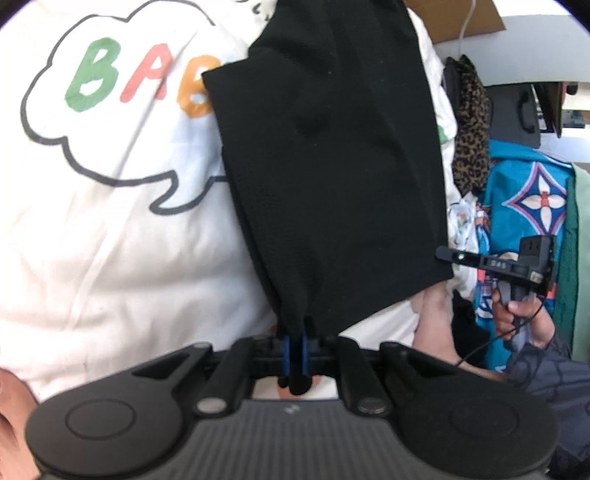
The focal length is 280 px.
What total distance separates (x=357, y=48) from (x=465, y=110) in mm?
354

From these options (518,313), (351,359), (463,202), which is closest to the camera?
(351,359)

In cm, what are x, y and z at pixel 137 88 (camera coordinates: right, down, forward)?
(-8.3, -8.5, 10.3)

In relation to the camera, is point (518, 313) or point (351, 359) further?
point (518, 313)

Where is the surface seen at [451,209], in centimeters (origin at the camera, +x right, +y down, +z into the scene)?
(28.2, -7.6, 43.4)

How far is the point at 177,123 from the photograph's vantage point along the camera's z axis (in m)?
0.121

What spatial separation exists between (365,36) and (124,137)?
0.248 metres

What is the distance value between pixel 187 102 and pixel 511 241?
72.7 cm

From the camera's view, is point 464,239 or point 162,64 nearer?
point 162,64

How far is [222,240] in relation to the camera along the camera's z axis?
0.463ft

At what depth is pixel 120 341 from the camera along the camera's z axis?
0.106 metres

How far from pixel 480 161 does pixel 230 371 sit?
0.603 m

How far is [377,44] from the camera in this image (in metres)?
0.220

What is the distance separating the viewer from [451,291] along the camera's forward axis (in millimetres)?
450

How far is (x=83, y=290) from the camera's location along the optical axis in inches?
3.71

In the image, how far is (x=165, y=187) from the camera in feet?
0.391

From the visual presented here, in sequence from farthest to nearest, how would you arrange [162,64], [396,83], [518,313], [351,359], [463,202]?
1. [463,202]
2. [518,313]
3. [396,83]
4. [162,64]
5. [351,359]

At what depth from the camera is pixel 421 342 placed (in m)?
0.384

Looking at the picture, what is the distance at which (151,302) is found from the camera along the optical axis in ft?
0.384

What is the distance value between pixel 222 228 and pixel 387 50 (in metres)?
0.278

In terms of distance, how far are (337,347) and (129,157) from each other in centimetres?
12.6

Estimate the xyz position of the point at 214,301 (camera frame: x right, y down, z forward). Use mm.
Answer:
(-45, 27, 141)

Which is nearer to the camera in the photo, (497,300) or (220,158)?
(220,158)
